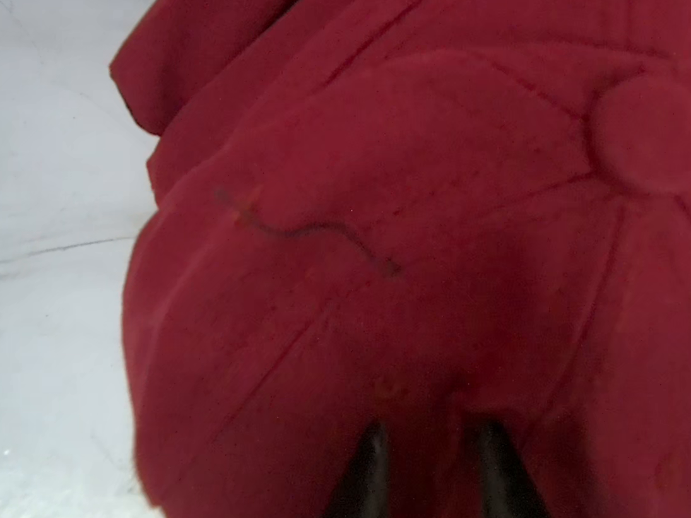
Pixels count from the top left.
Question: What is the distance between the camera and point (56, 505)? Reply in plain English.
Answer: Roughly 168 millimetres from the viewpoint.

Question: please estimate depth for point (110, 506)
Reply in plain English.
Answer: Approximately 169 millimetres.

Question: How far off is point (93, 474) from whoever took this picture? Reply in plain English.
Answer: Close to 169 millimetres.

